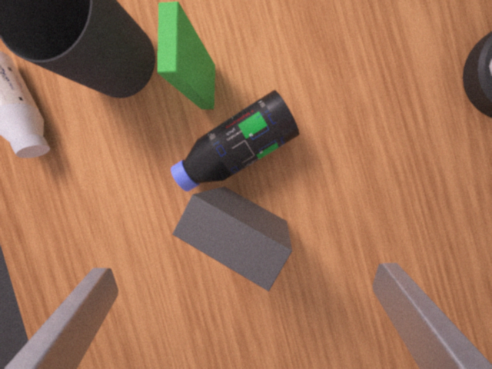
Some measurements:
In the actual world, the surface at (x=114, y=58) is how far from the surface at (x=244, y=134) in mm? 134 mm
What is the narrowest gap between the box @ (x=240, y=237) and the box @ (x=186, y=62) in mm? 84 mm
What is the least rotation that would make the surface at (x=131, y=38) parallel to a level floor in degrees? 89°
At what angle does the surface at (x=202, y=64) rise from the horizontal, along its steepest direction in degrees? 90°
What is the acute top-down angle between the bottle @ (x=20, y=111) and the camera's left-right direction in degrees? 62°
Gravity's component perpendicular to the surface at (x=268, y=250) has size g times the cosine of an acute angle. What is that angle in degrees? 0°
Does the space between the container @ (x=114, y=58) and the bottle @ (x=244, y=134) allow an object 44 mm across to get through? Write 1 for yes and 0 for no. 1
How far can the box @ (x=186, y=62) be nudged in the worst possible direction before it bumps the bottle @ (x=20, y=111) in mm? 180 mm
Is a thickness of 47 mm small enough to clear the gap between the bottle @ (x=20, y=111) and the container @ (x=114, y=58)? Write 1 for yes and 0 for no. 1
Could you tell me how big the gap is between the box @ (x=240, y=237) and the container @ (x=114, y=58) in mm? 144 mm
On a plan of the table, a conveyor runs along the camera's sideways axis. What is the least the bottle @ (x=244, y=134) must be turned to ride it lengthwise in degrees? 31°
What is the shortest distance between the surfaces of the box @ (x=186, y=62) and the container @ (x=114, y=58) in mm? 54 mm
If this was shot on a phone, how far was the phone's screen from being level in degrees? 8°
